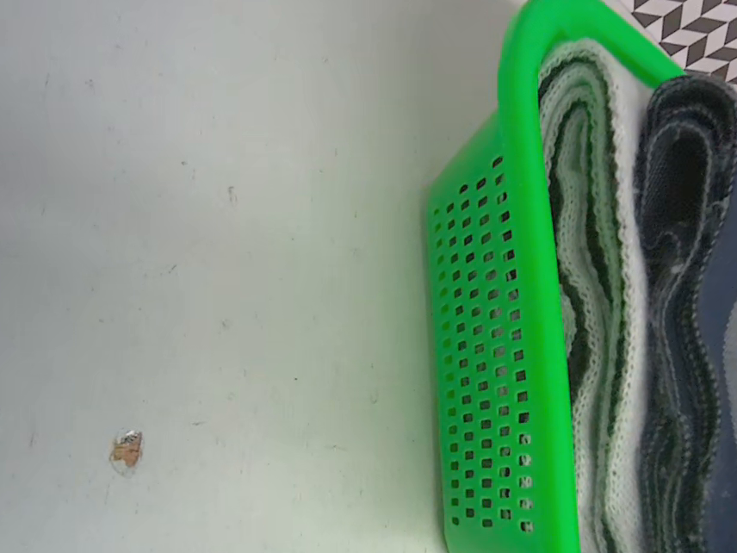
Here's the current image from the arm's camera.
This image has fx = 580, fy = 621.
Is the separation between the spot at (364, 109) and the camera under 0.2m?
No.
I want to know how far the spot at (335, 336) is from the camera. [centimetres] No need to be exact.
25cm or so.
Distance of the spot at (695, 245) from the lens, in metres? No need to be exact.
I'd say 0.21m.
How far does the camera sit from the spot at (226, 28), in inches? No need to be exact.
The depth is 10in.
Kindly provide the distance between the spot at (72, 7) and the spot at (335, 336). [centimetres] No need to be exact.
Roughly 14cm.
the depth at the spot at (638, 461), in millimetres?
Roughly 207mm from the viewpoint.
